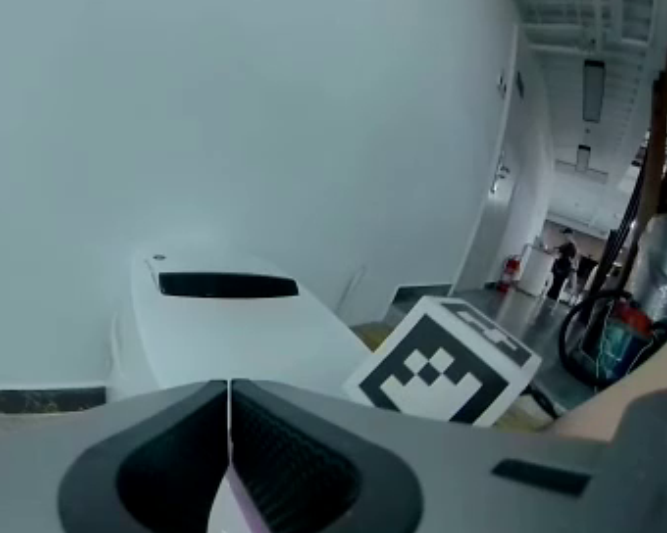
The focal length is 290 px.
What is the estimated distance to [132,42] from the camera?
36.5cm

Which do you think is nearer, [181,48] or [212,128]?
[181,48]

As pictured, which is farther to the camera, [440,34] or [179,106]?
[440,34]

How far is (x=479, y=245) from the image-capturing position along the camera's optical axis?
7.992 ft

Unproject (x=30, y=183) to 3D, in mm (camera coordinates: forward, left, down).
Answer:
(326, 518, -145)

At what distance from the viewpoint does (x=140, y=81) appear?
0.41 meters

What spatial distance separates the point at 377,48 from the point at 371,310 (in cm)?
106.4

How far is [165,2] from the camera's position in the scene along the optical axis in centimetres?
37.5

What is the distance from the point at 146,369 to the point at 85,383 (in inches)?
19.94

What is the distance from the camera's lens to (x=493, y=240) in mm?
2768

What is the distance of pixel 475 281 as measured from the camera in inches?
109.53

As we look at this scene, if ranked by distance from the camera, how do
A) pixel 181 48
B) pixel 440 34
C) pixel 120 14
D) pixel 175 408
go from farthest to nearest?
1. pixel 440 34
2. pixel 181 48
3. pixel 120 14
4. pixel 175 408

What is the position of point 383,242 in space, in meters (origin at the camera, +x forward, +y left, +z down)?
(1.263, -0.206, -0.099)

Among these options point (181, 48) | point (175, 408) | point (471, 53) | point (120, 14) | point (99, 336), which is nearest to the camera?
point (175, 408)

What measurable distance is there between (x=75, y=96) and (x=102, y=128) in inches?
3.07

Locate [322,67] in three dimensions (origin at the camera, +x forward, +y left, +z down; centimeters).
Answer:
(71.1, -0.1, -52.8)

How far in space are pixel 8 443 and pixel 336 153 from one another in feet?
3.01

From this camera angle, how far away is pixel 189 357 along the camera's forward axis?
12.70 inches

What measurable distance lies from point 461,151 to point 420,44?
0.68 m

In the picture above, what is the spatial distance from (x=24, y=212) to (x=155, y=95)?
34.6 cm

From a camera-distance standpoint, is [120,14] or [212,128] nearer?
[120,14]

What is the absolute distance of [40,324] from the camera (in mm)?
421

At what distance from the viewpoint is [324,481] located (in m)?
0.07
